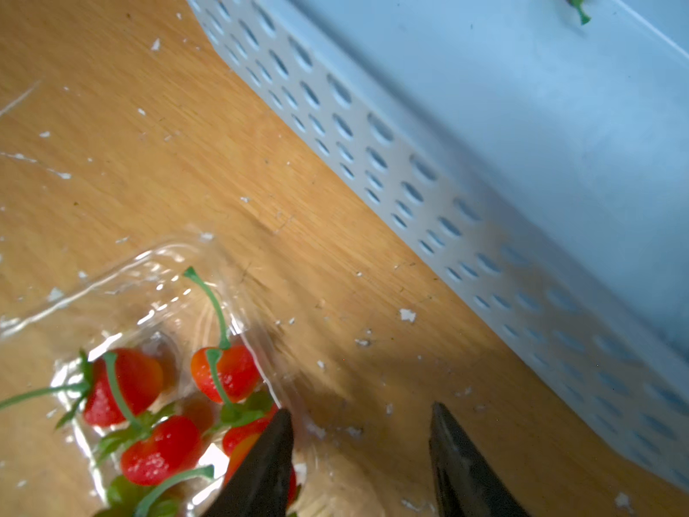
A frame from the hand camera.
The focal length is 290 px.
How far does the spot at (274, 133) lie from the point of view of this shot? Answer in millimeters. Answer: approximately 154 millimeters
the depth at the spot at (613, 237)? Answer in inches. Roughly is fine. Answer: approximately 5 inches
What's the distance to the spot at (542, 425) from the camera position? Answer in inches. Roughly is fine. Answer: approximately 5 inches
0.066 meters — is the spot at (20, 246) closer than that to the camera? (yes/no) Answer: no
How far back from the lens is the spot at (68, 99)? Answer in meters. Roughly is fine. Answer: approximately 0.16 meters
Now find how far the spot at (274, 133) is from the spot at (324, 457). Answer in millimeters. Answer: approximately 148 millimeters
